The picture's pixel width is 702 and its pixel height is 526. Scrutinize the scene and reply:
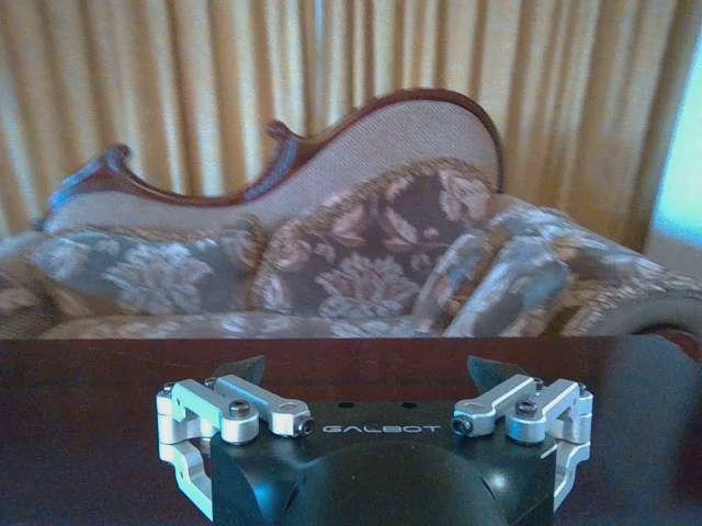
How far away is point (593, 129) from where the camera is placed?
6.683 feet

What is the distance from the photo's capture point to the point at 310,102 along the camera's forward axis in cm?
191.8

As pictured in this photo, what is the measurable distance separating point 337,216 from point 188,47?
1.15 metres

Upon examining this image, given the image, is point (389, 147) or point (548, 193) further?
point (548, 193)

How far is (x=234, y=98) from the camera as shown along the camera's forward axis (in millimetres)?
1927

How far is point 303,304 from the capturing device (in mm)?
1315

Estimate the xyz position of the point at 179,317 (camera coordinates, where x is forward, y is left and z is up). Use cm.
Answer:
(132.4, 51.6, -16.0)

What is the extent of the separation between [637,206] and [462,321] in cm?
168.8

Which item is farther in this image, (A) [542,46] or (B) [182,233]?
(A) [542,46]

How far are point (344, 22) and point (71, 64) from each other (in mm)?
1199

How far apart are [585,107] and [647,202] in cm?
55.3

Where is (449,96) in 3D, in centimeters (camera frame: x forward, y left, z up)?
(146.8, -35.4, 58.1)

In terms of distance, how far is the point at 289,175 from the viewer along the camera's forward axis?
5.032 ft

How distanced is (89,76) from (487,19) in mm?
1768

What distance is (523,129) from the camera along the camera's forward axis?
2.04 m

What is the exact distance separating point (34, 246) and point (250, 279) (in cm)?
74.4

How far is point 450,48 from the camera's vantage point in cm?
191.1

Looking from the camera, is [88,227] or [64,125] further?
[64,125]

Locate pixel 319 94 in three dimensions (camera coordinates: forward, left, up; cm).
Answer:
(190.9, 11.7, 76.4)

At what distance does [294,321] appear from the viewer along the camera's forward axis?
4.278ft

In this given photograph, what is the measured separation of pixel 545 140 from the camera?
206.6cm
